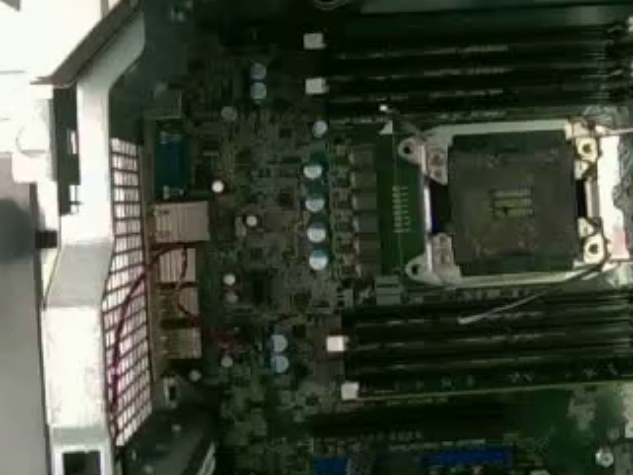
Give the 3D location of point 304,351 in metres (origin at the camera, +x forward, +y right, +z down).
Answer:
(0.364, -0.005, 0.052)

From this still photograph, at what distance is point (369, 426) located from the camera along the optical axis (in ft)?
1.20

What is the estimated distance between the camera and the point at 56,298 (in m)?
0.21

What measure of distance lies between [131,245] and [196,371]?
80 millimetres

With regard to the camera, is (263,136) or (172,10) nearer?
(172,10)

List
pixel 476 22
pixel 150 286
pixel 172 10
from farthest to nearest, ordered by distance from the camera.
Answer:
pixel 476 22 > pixel 150 286 > pixel 172 10

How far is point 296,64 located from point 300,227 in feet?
0.25

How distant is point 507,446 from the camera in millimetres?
366

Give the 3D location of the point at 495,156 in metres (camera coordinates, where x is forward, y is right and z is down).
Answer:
(0.358, 0.083, -0.037)

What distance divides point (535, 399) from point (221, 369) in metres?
0.14

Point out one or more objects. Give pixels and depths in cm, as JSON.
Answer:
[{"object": "socket", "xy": [503, 207], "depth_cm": 35.9}]

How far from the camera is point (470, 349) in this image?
1.188 feet

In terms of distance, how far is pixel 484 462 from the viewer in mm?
352

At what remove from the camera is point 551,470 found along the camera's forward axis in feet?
1.12

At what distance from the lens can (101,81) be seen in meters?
0.23

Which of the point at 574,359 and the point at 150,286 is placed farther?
the point at 574,359

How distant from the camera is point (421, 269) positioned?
0.36 meters

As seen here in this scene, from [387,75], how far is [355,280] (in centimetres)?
9.6
